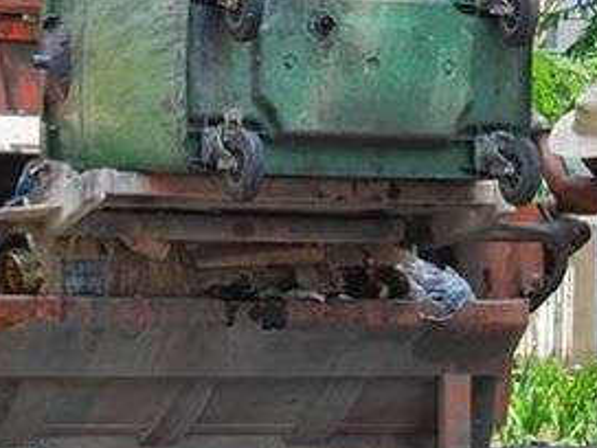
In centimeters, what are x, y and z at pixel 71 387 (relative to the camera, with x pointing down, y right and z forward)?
(51, -70, 745)

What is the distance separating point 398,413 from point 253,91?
5.85 ft

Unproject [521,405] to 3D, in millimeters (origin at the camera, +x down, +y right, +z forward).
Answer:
(1043, 1282, 13982)

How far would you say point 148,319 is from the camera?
24.0ft

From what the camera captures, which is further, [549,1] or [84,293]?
[549,1]

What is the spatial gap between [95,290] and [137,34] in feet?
3.09

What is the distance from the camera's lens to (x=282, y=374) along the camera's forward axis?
7.64 metres

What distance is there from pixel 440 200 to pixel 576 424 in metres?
7.07

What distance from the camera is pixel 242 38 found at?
6.62 metres

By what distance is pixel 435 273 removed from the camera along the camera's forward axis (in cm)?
784

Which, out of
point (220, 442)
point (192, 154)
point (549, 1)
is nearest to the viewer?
point (192, 154)

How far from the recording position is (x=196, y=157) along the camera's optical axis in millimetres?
6632

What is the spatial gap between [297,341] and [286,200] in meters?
0.79

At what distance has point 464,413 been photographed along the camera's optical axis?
26.5ft

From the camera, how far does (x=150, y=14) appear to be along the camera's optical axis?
6.72 meters

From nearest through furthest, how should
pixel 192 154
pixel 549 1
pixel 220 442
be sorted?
pixel 192 154
pixel 220 442
pixel 549 1

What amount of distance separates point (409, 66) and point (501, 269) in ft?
4.92

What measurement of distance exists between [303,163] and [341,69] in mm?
287

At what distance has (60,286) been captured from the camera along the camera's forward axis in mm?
7282

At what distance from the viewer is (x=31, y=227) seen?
7046 mm

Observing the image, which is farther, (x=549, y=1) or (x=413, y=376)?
(x=549, y=1)

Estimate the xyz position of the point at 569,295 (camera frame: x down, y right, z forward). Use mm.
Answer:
(518, 1968, 17637)
